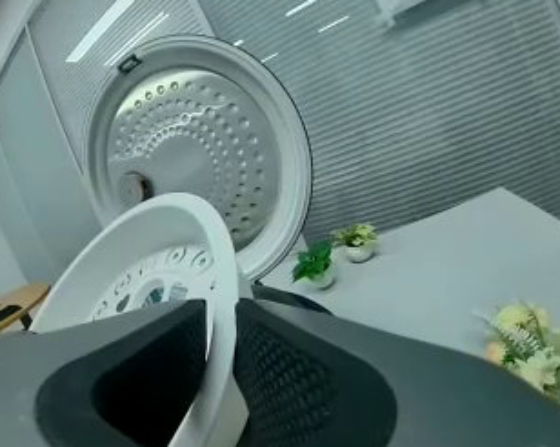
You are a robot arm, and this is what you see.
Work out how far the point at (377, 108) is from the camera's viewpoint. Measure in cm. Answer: Estimated at 80.3 centimetres.
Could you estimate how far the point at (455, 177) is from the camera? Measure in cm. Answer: The depth is 83.8 centimetres.
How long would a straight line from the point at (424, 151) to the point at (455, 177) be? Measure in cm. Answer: I get 13.4 centimetres.
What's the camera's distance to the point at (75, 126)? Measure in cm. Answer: Roughly 115.7 centimetres.
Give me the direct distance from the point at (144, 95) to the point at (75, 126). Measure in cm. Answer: The distance is about 137.7 centimetres.
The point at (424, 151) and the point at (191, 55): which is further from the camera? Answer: It's the point at (424, 151).
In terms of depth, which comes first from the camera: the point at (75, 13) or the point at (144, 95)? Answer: The point at (144, 95) is nearer the lens.
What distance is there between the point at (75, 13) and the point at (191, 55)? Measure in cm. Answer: Straight line: 141.2 centimetres.
